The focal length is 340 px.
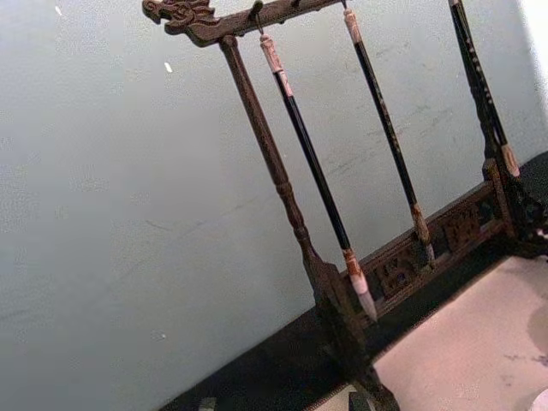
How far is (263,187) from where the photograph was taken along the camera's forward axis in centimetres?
42.4

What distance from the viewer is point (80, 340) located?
38.0 centimetres

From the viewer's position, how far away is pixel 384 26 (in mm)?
444

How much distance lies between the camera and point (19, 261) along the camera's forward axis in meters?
0.347

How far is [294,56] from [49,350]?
440 millimetres

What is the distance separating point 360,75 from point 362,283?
286 millimetres

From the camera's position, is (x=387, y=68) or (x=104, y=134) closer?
(x=104, y=134)

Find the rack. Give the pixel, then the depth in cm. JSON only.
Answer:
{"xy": [282, 189], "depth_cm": 26.6}

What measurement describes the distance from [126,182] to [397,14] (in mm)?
407

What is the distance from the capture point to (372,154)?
18.51 inches

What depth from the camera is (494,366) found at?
26.8 cm

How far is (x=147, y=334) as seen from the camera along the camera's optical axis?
40.5 centimetres

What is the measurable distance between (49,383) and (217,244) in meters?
0.241

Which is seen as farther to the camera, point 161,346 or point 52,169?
point 161,346

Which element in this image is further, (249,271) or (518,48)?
(518,48)

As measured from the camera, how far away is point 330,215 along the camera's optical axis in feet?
0.937

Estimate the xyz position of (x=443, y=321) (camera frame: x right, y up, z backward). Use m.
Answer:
(0.162, -0.117, -0.323)

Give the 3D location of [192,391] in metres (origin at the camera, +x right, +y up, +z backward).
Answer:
(-0.079, -0.182, -0.319)
